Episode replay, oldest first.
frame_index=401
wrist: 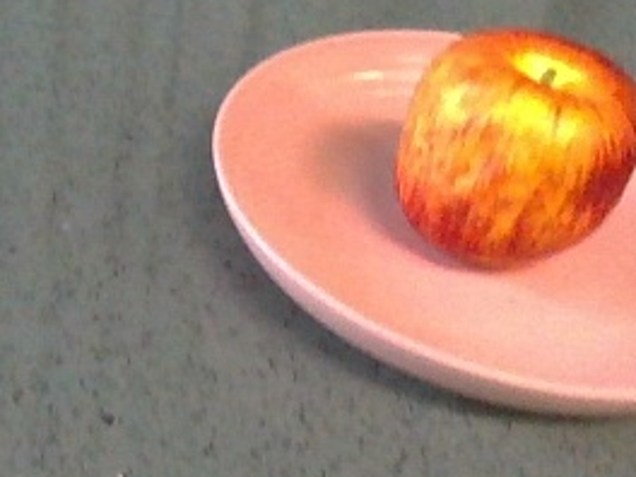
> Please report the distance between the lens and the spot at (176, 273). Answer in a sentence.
Measured from the camera, the spot at (176, 273) is 30.4cm away.
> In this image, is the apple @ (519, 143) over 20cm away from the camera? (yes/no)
Yes
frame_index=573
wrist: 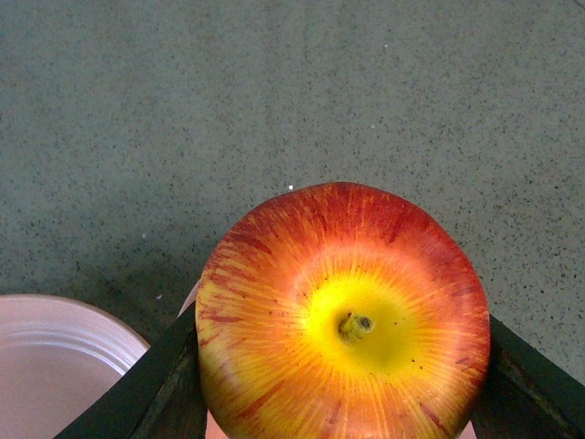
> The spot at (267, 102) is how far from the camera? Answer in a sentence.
Along the camera's viewing axis, the spot at (267, 102) is 30.6cm out.
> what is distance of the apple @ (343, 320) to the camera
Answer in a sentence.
The camera sees the apple @ (343, 320) at a depth of 7.7cm.
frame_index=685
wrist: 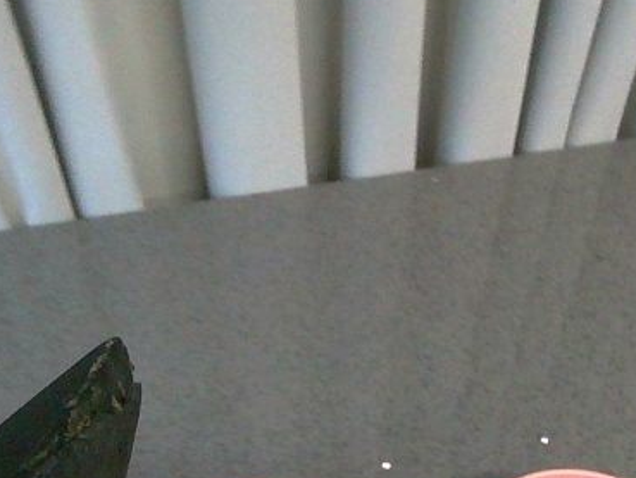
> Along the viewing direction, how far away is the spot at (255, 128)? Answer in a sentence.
From the viewpoint of this photo, the spot at (255, 128) is 59.6cm away.
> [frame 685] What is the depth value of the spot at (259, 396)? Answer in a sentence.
Looking through the camera, the spot at (259, 396) is about 47.6cm away.
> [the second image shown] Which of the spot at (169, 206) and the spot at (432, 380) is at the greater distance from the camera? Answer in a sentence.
From the camera's viewpoint, the farther of the spot at (169, 206) and the spot at (432, 380) is the spot at (169, 206).
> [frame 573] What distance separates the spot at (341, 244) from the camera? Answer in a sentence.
The spot at (341, 244) appears at a camera distance of 7.9cm.
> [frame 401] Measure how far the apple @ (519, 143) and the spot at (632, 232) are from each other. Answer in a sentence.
Measured point to point, the apple @ (519, 143) and the spot at (632, 232) are 9.4cm apart.
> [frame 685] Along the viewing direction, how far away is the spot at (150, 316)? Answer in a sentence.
The scene depth at the spot at (150, 316) is 53.5cm.
